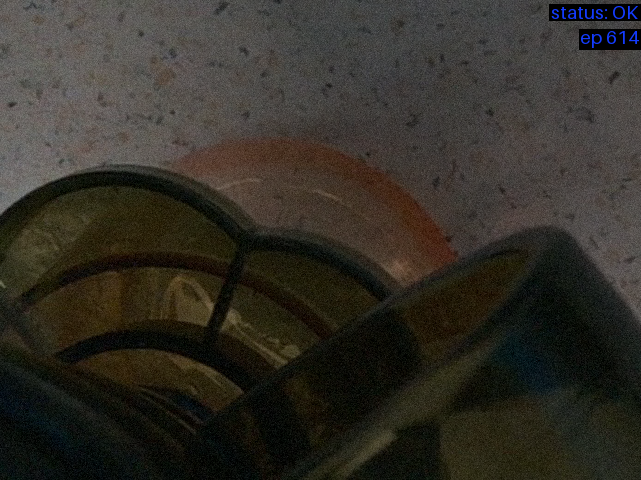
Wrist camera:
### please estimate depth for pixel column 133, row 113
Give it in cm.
20.0 cm

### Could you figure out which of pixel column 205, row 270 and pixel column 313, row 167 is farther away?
Pixel column 313, row 167

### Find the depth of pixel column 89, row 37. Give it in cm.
19.9 cm

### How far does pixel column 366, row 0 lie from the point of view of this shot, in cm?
18.4 cm

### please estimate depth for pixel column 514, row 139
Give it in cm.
18.4 cm

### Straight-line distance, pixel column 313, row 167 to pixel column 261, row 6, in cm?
4.4 cm

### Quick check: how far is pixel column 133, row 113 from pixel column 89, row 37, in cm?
2.4 cm

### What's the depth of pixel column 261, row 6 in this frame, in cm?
18.9 cm

